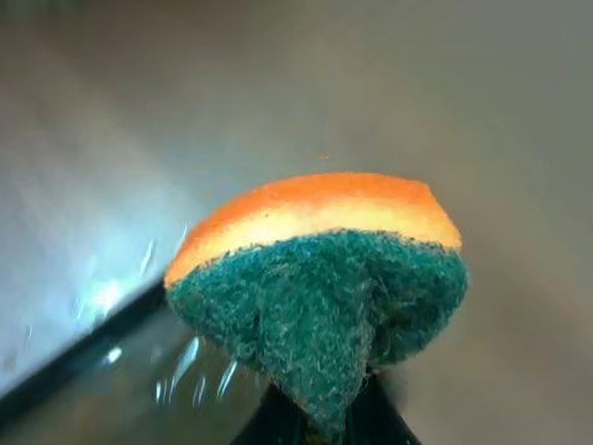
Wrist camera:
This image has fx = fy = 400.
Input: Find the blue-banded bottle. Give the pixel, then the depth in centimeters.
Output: not in view
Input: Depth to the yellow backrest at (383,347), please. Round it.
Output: no yellow backrest visible
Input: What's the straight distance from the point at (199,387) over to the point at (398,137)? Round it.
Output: 33 centimeters
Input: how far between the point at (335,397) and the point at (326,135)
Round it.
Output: 39 centimeters
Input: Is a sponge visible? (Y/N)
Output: Y
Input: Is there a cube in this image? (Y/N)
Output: N
